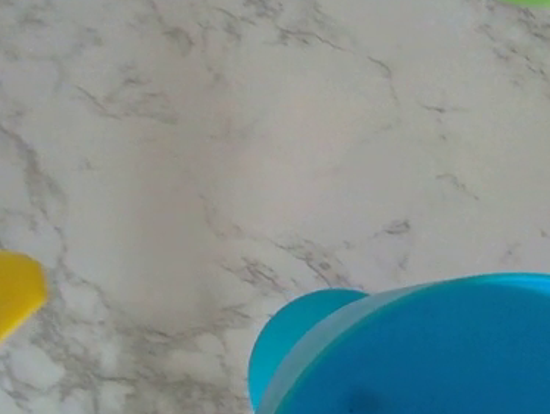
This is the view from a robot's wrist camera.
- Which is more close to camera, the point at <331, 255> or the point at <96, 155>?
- The point at <331, 255>
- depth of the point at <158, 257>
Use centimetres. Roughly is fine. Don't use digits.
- Thirty-four centimetres
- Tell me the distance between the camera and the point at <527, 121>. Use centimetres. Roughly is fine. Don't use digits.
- Thirty-two centimetres
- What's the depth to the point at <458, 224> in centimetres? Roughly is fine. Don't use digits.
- Thirty-one centimetres
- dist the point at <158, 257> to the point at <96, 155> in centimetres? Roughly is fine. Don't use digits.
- Eight centimetres
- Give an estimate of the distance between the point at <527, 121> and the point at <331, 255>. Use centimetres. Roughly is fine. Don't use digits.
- Thirteen centimetres
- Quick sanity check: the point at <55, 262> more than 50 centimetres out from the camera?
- Nope
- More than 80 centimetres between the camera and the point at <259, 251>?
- Nope
